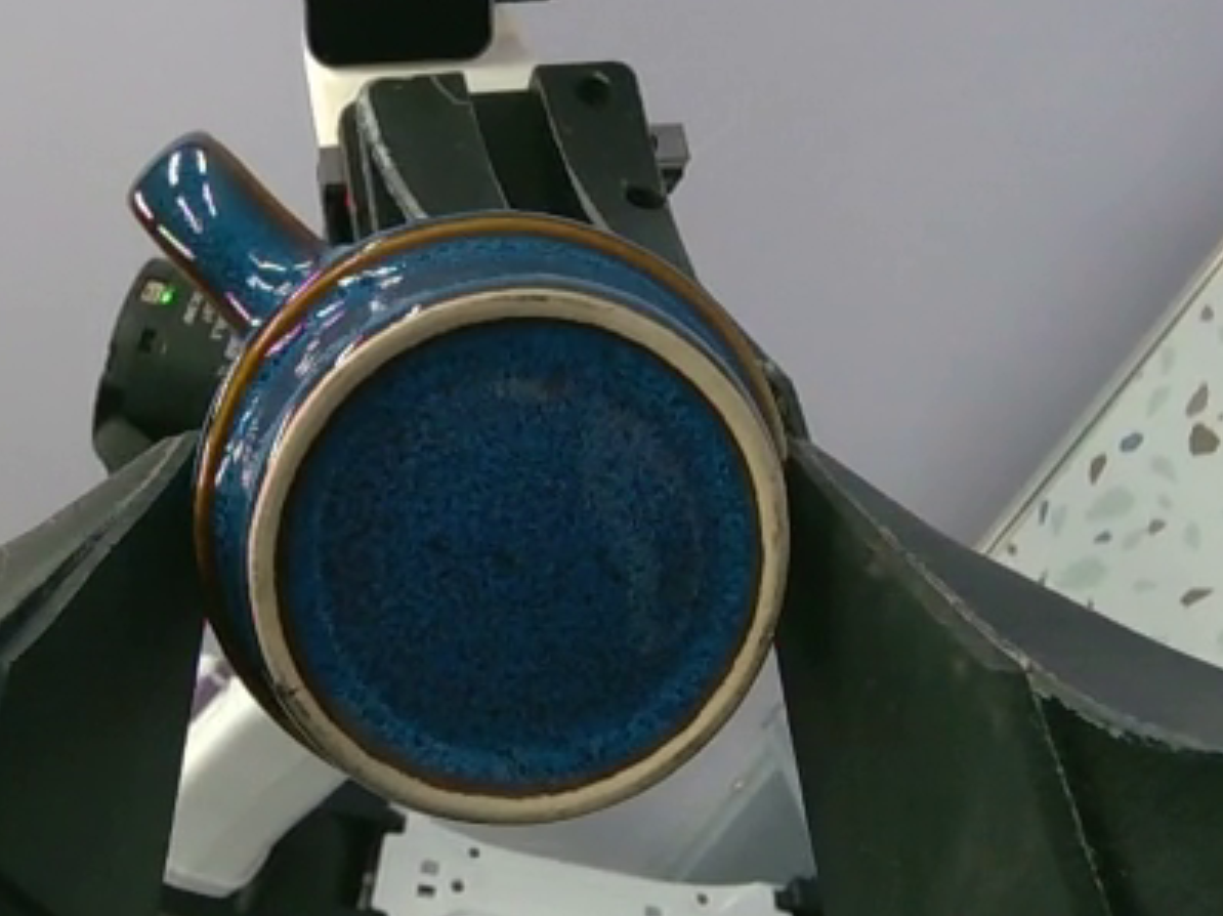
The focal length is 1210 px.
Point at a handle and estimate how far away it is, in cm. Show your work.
Position in the image: (204, 204)
Opposite edges: (181, 266), (262, 186)
Apparent size = √((262 - 181)² + (266 - 186)²) = 114 px
True size ≈ 1.4 cm
Distance = focal length × true size / apparent size = 1210 × 1.4 / 114 = 14.9 cm
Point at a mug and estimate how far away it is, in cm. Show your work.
Position in the image: (490, 490)
Opposite edges: (200, 447), (781, 582)
Apparent size = √((781 - 200)² + (582 - 447)²) = 596 px
True size ≈ 6.1 cm
Distance = focal length × true size / apparent size = 1210 × 6.1 / 596 = 12.4 cm
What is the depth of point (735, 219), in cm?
72.9
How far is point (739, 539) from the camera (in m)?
0.120
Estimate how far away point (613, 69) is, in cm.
25.3
